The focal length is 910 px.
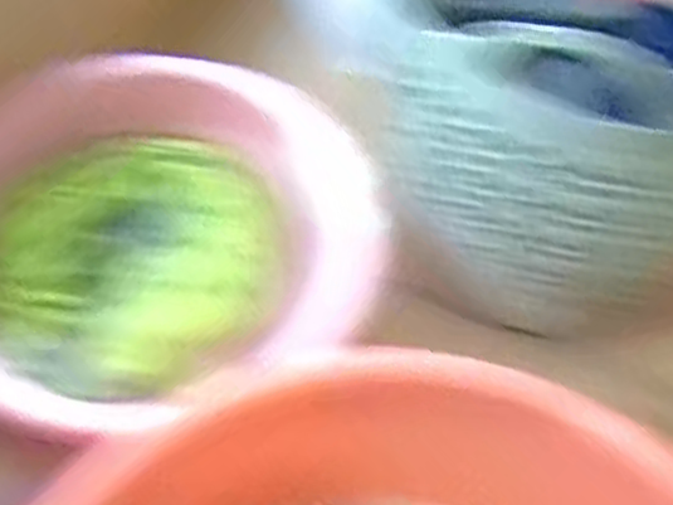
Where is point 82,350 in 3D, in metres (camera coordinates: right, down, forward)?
(-0.193, 0.074, 0.682)

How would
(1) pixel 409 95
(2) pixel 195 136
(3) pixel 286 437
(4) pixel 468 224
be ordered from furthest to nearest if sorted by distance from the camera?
(2) pixel 195 136 > (4) pixel 468 224 > (1) pixel 409 95 > (3) pixel 286 437

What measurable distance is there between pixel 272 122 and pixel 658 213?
0.422 metres

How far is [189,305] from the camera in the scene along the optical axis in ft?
2.285

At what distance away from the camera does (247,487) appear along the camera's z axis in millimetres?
572

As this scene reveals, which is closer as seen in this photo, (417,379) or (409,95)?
(417,379)

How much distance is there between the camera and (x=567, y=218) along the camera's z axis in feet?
2.156

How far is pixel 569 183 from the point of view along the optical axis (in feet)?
2.044

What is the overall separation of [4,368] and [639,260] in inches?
18.77

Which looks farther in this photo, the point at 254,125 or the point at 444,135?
the point at 254,125

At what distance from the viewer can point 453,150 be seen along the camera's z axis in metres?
0.663

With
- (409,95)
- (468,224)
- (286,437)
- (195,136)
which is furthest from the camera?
(195,136)

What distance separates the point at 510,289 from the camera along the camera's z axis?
75.1cm

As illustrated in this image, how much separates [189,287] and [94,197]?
0.397 feet

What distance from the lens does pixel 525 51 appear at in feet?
1.831

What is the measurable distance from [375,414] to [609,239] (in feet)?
0.752

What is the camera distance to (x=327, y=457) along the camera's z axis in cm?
57.7

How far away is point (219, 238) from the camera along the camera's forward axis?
28.75 inches

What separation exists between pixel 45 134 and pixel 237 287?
0.781 feet

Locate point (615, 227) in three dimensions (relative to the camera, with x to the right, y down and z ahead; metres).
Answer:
(0.199, -0.018, 0.656)

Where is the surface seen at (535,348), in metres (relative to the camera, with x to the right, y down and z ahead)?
(0.175, 0.085, 0.807)

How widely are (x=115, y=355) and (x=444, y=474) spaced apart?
267mm
